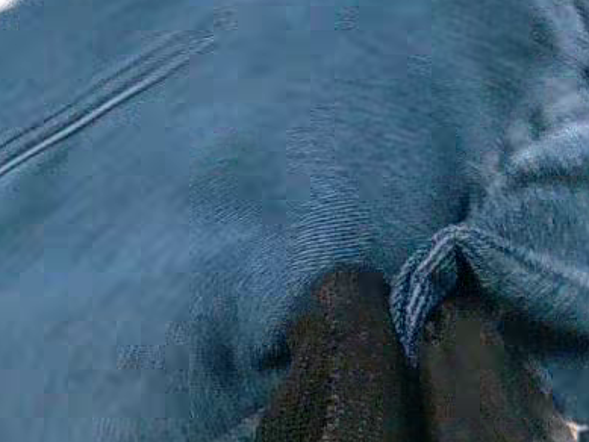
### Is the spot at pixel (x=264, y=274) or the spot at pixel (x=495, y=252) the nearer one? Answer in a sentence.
Of the spot at pixel (x=264, y=274) and the spot at pixel (x=495, y=252), the one in front from the camera's view is the spot at pixel (x=495, y=252).

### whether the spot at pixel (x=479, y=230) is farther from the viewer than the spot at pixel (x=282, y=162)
no

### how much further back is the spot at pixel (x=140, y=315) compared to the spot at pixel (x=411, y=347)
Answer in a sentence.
The additional distance from the camera to the spot at pixel (x=140, y=315), beyond the spot at pixel (x=411, y=347), is 0.038 m.

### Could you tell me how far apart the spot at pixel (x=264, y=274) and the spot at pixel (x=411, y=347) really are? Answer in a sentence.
Between the spot at pixel (x=264, y=274) and the spot at pixel (x=411, y=347), the distance is 0.034 m.

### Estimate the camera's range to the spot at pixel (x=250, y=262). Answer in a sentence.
The depth of the spot at pixel (x=250, y=262) is 0.104 m.

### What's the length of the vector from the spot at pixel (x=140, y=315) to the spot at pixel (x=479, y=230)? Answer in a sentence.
The direct distance between the spot at pixel (x=140, y=315) and the spot at pixel (x=479, y=230) works out to 0.062 m.

